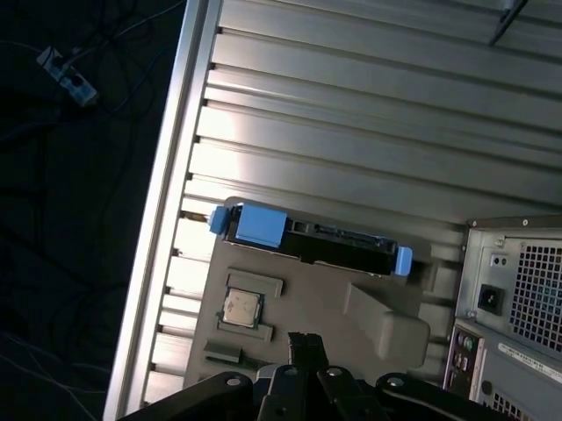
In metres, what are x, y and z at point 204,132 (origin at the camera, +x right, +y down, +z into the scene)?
(-0.080, -0.087, 0.363)

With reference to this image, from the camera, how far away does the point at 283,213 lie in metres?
0.201

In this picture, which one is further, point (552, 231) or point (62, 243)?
point (62, 243)

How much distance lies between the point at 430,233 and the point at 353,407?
0.309 m

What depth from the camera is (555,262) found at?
0.844 ft

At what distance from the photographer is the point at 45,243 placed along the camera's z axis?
3.770ft

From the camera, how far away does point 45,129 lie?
1162 millimetres

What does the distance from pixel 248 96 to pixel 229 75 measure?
30 mm

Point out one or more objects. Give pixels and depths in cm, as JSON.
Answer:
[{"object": "processor chip", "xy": [240, 308], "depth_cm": 34.0}, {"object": "grey fixture plate", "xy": [308, 285], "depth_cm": 35.1}, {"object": "disk", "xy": [338, 243], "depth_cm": 20.6}]

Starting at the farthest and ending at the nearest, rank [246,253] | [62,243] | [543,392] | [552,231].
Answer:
[62,243] → [246,253] → [552,231] → [543,392]

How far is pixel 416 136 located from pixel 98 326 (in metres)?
1.184

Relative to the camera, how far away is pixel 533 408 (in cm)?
23.6

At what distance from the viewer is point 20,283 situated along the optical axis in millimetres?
1149

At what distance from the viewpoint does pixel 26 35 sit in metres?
1.176

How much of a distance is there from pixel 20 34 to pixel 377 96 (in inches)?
53.91

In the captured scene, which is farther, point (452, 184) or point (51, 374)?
point (51, 374)

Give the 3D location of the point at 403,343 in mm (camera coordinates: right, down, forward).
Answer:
(76, 79, 214)

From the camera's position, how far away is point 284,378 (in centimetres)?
10.5
